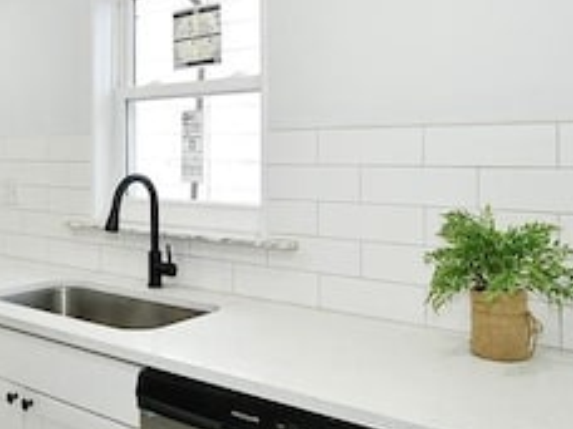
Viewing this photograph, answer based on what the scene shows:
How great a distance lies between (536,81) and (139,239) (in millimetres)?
1358

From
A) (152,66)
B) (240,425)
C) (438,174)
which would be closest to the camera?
(240,425)

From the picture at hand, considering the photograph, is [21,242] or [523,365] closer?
[523,365]

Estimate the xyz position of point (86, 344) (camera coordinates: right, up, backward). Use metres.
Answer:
(-0.49, -0.31, -1.76)

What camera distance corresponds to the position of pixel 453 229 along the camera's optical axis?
5.43 feet

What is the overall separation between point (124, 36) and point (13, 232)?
95cm

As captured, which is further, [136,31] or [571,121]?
[136,31]

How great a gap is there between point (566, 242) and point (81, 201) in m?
1.66

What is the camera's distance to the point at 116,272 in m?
2.55

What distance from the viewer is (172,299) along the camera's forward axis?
2243 millimetres

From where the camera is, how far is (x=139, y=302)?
234 centimetres

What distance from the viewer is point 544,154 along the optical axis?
1.75 m

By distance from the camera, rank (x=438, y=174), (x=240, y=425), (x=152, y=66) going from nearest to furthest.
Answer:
(x=240, y=425), (x=438, y=174), (x=152, y=66)

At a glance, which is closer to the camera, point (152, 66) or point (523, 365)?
point (523, 365)

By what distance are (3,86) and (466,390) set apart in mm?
2260

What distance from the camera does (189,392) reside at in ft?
5.19

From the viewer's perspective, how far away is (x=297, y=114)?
2107 millimetres

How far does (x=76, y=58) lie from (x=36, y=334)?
119 cm

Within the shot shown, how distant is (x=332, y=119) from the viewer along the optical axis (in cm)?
204

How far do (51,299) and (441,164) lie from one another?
4.65 feet

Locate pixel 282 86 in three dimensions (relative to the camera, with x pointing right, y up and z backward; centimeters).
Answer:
(-2, 38, -213)

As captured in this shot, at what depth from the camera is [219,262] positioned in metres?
2.30

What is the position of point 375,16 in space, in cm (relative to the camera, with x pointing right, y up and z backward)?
(22, 52, -195)
